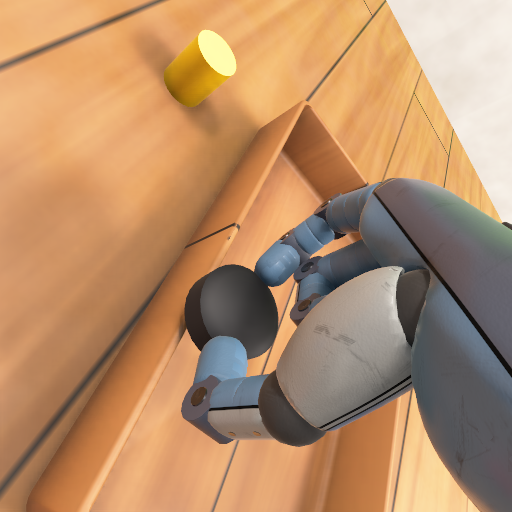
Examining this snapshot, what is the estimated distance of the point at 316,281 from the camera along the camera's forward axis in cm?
14.0

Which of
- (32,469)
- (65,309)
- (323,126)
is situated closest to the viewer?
(32,469)

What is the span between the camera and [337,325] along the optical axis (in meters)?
0.081

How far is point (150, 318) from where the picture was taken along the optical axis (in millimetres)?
178

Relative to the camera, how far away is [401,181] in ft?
0.360

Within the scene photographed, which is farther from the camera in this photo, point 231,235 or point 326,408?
point 231,235

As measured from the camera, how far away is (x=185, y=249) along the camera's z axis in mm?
213

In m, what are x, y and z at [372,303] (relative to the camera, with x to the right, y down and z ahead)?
(0.023, 0.009, 0.078)

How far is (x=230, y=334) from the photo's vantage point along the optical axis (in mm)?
138

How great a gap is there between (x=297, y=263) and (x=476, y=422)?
0.344ft

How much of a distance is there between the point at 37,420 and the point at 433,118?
0.665 metres

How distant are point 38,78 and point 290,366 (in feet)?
0.596

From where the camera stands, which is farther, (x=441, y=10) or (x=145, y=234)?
(x=441, y=10)

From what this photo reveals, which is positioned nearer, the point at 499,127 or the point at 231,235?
the point at 231,235

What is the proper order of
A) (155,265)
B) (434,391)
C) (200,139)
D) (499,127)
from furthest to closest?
(499,127), (200,139), (155,265), (434,391)

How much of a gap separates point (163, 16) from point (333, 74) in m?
0.213

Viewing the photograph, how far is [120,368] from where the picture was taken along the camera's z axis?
0.533 ft

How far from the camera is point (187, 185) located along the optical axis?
23.5 centimetres

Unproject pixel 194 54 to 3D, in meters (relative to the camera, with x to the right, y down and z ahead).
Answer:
(-0.034, -0.112, 0.224)

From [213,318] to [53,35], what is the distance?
16.8 centimetres

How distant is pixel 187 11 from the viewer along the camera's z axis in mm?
277

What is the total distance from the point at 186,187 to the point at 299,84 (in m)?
0.188

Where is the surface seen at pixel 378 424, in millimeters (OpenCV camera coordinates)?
(75, 104, 248)
